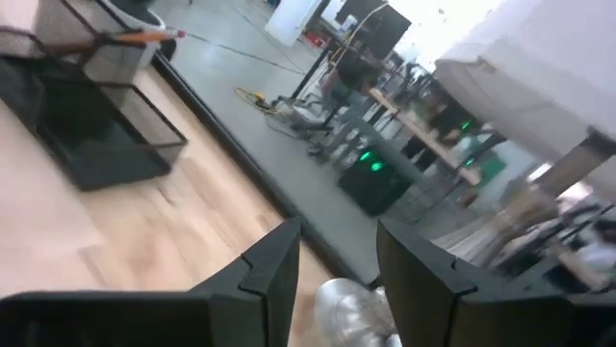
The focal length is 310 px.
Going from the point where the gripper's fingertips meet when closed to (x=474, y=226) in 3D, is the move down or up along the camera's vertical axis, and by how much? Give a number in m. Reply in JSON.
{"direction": "down", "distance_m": 0.025}

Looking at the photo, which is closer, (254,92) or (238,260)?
(238,260)

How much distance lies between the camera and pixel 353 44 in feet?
9.84

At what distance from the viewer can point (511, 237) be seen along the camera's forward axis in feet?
0.81

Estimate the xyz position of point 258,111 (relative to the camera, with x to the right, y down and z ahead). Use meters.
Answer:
(-0.502, -0.632, 3.101)

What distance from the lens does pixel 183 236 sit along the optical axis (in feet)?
1.03

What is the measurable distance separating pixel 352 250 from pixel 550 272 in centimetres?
186.3

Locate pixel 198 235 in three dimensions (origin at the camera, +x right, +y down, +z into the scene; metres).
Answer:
(-0.116, 0.064, 0.329)

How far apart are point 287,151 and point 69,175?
2.54 metres

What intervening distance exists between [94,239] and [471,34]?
1.054 ft

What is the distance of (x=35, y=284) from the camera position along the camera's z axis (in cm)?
20.9

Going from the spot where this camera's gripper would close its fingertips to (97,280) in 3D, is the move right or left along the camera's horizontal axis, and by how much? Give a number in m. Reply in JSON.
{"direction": "left", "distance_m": 0.171}

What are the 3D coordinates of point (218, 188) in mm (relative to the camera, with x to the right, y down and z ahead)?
(-119, 17, 409)

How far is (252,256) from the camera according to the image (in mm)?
74

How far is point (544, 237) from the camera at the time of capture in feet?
9.90

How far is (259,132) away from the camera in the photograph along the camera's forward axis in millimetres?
2766

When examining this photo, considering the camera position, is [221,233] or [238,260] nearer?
[238,260]

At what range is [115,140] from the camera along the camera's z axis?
0.35m

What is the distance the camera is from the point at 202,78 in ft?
9.49

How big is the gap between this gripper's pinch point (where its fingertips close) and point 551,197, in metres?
0.21

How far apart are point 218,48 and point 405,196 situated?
2.79 meters

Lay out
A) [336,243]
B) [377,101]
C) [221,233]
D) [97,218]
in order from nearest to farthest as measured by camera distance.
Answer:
[97,218], [221,233], [336,243], [377,101]

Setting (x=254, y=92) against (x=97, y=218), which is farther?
(x=254, y=92)

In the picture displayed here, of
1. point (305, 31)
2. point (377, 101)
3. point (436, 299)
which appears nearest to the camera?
point (436, 299)

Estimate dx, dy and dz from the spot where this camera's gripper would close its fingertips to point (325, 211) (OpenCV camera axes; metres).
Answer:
(0.120, 0.265, 2.326)

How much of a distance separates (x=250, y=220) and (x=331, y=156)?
9.484ft

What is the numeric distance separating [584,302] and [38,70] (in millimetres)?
488
